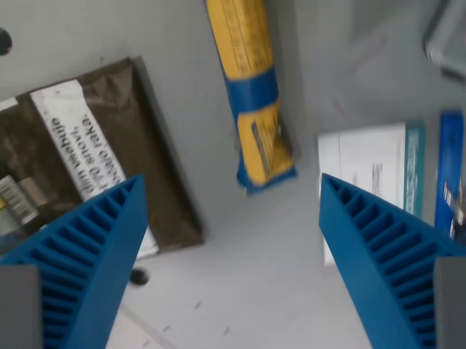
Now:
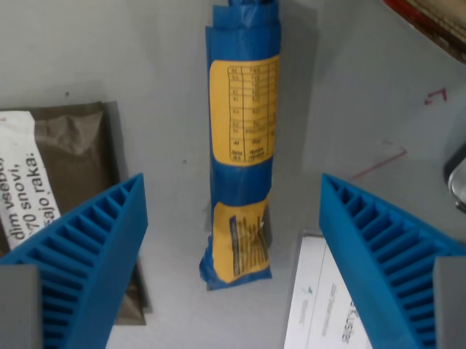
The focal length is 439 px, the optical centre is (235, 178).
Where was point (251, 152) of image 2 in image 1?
[254, 61]
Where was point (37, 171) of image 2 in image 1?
[93, 129]
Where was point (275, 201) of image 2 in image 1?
[287, 110]
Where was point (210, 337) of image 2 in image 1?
[261, 245]
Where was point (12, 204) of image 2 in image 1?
[78, 162]
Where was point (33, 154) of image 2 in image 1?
[87, 114]
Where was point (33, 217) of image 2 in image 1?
[98, 169]
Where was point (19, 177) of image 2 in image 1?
[80, 137]
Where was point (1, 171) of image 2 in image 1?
[65, 136]
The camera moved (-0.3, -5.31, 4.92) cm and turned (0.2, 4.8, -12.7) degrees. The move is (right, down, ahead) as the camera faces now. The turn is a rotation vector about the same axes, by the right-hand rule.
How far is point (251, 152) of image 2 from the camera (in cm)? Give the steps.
In image 1: (254, 61)
Lens distortion: small
Without the rotation = (254, 61) rotated by (-0.2, -4.8, 12.7) degrees = (243, 66)
Shift in y = 66 - 152 = -86 px
Pixels from centre = 66 - 178 = -112 px
Depth = (focal length * move down - pixels from centre * move ahead) / shift = (439 * (-5.31) - (-112) * 4.92) / (-86) = (-2331.09 - (-551.04)) / (-86) = -1780.05 / (-86) = 20.7 cm
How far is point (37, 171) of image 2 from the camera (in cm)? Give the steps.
In image 1: (93, 129)
Lens distortion: small
Without the rotation = (93, 129) rotated by (-0.2, -4.8, 12.7) degrees = (66, 94)
Shift in y = 94 - 171 = -77 px
Pixels from centre = 94 - 178 = -84 px
Depth = (focal length * move down - pixels from centre * move ahead) / shift = (439 * (-5.31) - (-84) * 4.92) / (-77) = (-2331.09 - (-413.28)) / (-77) = -1917.81 / (-77) = 24.9 cm
